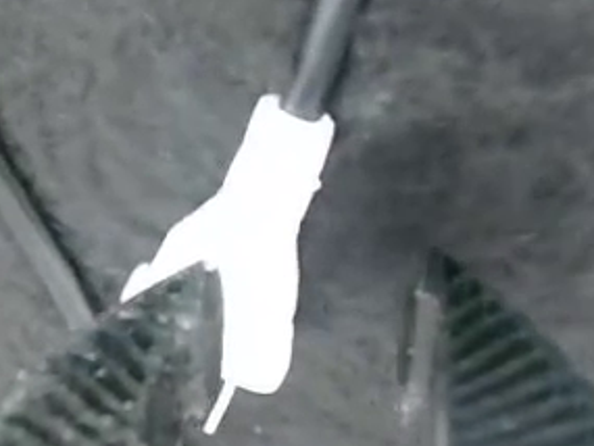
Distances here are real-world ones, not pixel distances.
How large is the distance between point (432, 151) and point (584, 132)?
0.017 m

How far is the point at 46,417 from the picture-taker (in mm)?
97

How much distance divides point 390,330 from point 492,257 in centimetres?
1.9

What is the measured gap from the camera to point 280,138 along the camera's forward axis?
0.112 metres

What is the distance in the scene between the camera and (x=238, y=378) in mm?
135

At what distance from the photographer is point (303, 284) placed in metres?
0.128

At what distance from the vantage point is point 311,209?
11.9cm

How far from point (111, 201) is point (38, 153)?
0.036ft

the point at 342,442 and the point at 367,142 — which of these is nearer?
the point at 367,142

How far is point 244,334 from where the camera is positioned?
130mm

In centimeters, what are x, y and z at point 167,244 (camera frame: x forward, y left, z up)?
(12.5, 1.7, -0.3)

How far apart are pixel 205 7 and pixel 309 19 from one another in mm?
11

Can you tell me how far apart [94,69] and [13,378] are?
6.0cm

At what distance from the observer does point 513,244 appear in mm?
121

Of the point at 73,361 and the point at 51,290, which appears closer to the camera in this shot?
the point at 73,361

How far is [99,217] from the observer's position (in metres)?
0.123

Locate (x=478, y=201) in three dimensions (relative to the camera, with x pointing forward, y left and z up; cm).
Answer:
(11.7, -2.2, 0.3)

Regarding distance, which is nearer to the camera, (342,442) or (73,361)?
(73,361)

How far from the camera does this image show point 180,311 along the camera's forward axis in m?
0.115

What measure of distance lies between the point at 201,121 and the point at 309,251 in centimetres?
2.4

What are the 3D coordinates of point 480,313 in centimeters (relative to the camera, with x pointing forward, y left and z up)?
(11.1, -2.1, -1.0)
